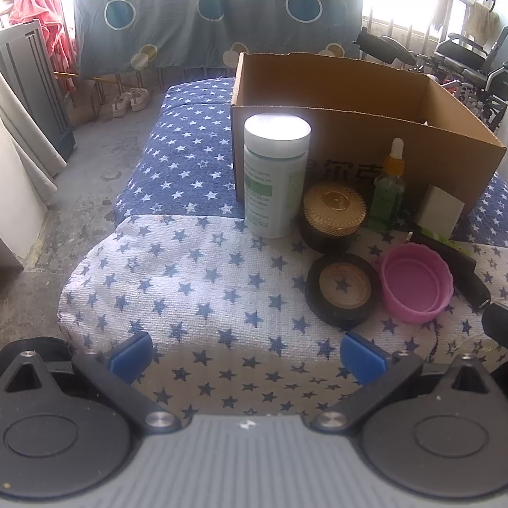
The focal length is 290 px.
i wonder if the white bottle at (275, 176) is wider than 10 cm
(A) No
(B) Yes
(A)

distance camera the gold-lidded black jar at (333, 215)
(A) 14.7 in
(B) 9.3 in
(B)

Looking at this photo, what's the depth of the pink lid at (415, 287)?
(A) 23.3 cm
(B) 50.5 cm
(A)

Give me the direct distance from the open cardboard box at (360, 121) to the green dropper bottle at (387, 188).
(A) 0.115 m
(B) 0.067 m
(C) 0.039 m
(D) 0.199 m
(B)

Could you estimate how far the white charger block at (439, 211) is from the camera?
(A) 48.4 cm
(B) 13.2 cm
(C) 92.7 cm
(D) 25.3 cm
(D)

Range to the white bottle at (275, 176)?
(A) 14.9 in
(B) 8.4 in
(B)

